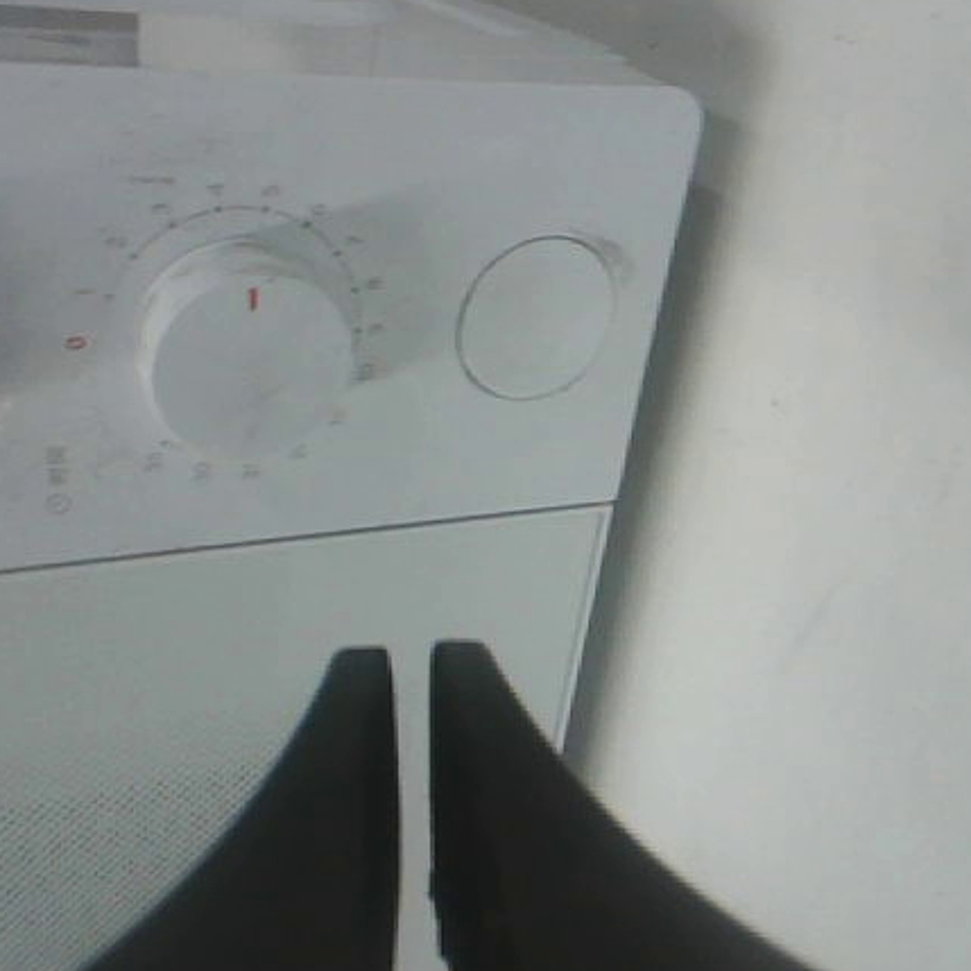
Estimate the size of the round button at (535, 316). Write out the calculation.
Physical size ≈ 3.5 cm
Endpoints: (497, 394), (574, 240)
Size in the image = sqrt((574 - 497)^2 + (394 - 240)^2) = 172 px
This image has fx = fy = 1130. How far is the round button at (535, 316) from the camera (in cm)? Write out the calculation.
Depth = focal length * physical size / size in the image = 1130 * 3.5 / 172 = 23.0 cm
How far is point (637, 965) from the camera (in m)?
0.07
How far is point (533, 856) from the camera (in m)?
0.08
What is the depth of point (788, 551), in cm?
22.3
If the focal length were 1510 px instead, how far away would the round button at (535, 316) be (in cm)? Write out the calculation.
Depth = focal length * physical size / size in the image = 1510 * 3.5 / 172 = 30.7 cm
